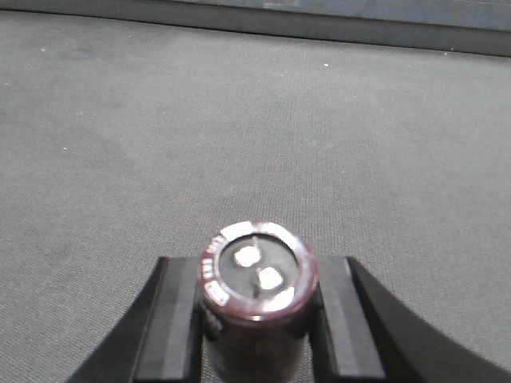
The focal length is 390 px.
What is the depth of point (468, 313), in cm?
26.9
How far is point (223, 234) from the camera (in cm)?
10.5
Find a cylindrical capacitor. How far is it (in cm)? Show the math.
Position in the image: (258, 271)
Endpoints: (202, 302), (311, 302)
Apparent size = 311 - 202 = 109 px
Actual size ≈ 2.5 cm
Depth = focal length * actual size / apparent size = 390 * 2.5 / 109 = 8.9 cm
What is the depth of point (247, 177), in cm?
36.6
